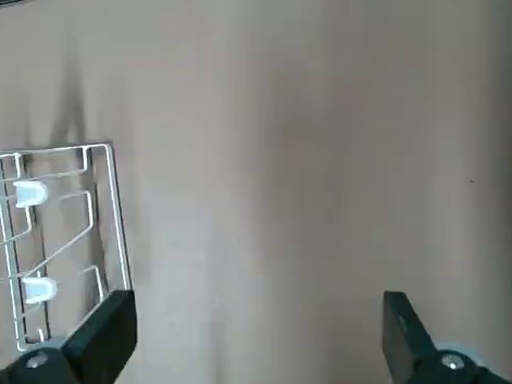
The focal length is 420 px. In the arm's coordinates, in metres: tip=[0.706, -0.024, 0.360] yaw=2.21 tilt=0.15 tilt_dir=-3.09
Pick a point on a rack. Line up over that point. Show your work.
Rack: pixel (54, 222)
Where the gripper would land: (257, 203)
Offset right in the picture ≈ -0.239 m
Offset up in the picture ≈ -0.020 m
Picture right, in the arm's axes = (cos(yaw), sin(yaw)) = (cos(2.21), sin(2.21)) = (-0.597, 0.803)
Picture up, in the arm's axes = (-sin(yaw), cos(yaw)) = (-0.803, -0.597)
Move = offset right * picture right + offset up * picture up = -0.239 * (-0.597, 0.803) + (-0.020) * (-0.803, -0.597) = (0.159, -0.180) m
Target = tip + move = (0.706, -0.024) + (0.159, -0.180) = (0.865, -0.204) m
Distance to move = sqrt(0.159^2 + (-0.180)^2) = 0.240 m
Already lined up (within 0.02 m)? 0.240 >= 0.02, so no
